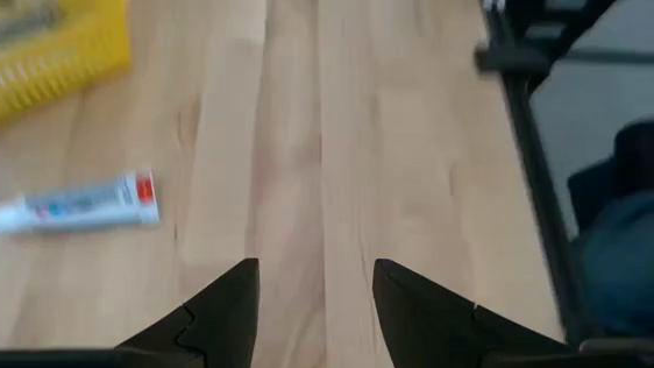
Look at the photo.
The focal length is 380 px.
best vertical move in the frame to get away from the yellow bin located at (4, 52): down
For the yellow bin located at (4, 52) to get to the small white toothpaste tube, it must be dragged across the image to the right.
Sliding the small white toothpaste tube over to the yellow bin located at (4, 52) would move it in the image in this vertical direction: up.
